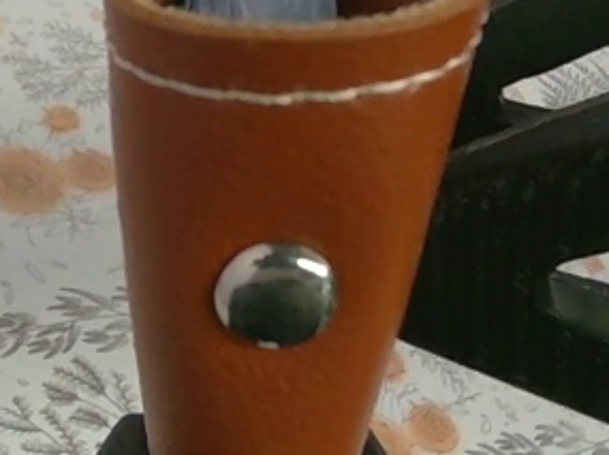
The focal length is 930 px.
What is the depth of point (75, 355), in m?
0.412
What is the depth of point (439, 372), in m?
0.493
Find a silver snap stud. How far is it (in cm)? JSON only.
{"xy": [276, 283], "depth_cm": 5.2}
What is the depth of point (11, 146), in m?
0.487
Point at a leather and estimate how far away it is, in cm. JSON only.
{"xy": [280, 122], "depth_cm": 4.7}
